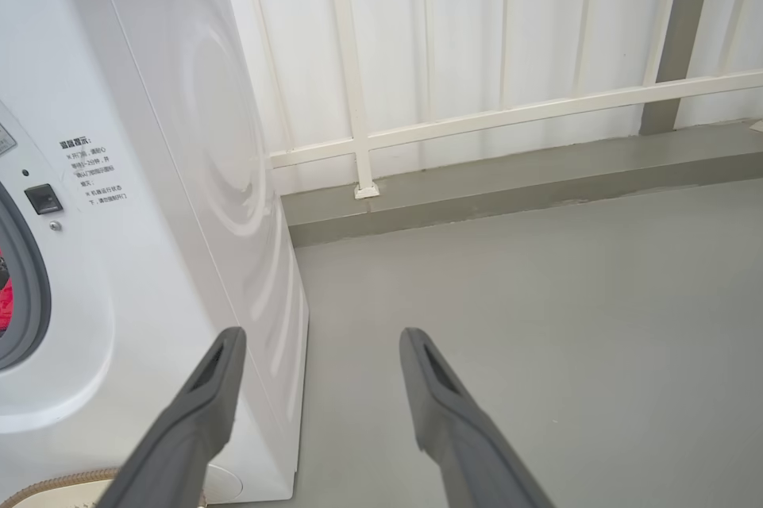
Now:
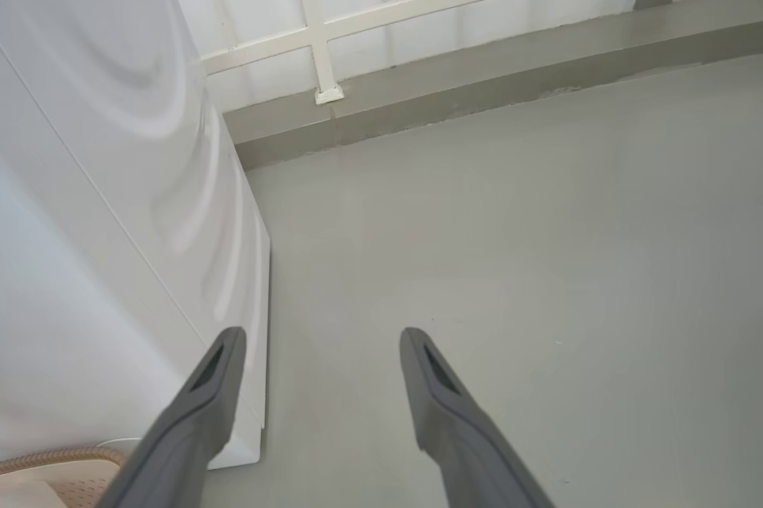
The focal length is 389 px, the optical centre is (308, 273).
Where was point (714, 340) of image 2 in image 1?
[691, 430]
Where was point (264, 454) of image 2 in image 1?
[296, 494]
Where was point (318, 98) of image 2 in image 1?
[357, 194]
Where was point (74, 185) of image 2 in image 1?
[209, 272]
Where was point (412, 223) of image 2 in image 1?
[434, 307]
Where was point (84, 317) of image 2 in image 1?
[197, 358]
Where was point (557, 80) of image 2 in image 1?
[567, 192]
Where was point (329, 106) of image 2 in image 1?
[366, 201]
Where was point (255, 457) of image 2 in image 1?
[287, 494]
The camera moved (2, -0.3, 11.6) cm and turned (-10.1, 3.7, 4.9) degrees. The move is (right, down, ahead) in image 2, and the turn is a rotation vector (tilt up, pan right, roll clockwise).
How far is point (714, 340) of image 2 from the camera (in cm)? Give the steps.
In image 1: (691, 430)
Lens distortion: too large to triangulate
Estimated depth ≈ 40.0 cm
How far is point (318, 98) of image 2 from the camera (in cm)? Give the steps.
In image 1: (357, 194)
Lens distortion: small
Without the rotation = (357, 194) rotated by (10.1, -3.7, -4.9) degrees = (323, 117)
Disparity in y = 117 - 98 = 19 px
Pixels from centre = 117 - 273 = -156 px
Depth = (focal length * move down - pixels from centre * move ahead) / disparity = (389 * (-0.3) - (-156) * 11.6) / 19 = (-116.7 - (-1809.6)) / 19 = 1692.9 / 19 = 89.1 cm
